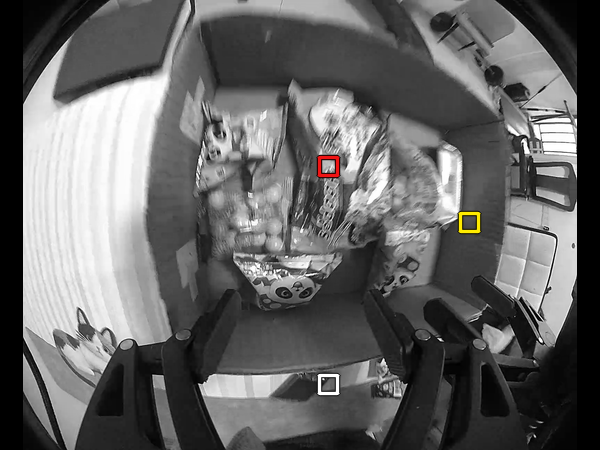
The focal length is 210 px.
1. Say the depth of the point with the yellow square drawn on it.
22.4 centimeters
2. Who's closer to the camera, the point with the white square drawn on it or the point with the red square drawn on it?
The point with the red square drawn on it
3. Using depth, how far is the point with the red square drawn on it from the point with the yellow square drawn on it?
21.8 centimeters
